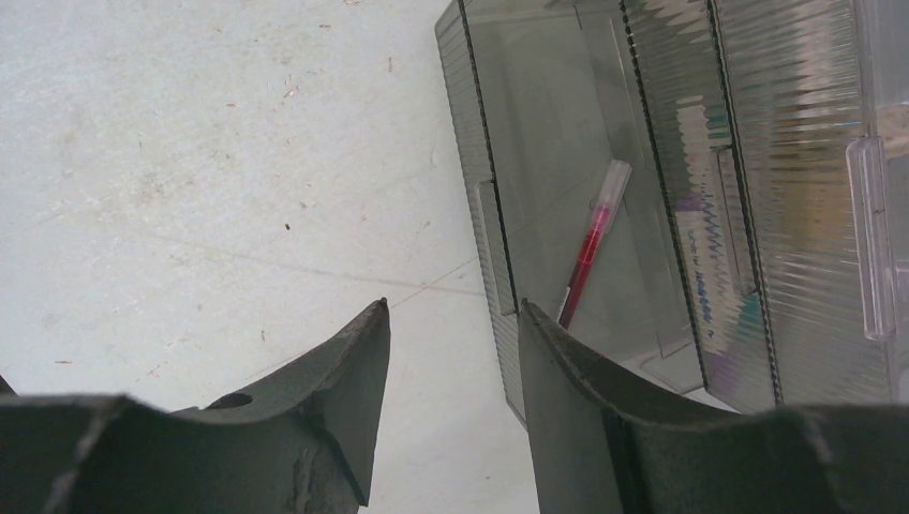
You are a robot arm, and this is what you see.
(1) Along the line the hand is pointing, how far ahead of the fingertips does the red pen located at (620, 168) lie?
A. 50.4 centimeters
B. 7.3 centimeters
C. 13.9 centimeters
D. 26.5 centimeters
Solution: C. 13.9 centimeters
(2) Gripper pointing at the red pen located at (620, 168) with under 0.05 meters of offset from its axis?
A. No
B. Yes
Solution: A. No
